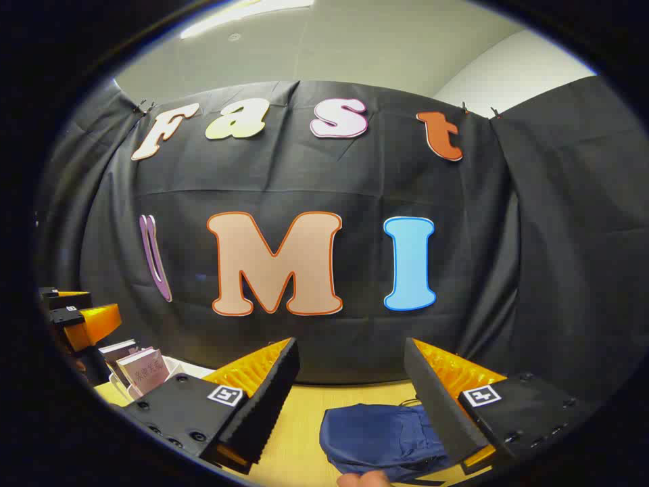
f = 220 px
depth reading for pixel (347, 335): 0.55 m
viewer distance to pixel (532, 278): 0.49 m
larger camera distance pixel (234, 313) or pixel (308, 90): pixel (308, 90)
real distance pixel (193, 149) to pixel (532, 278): 1.30 m
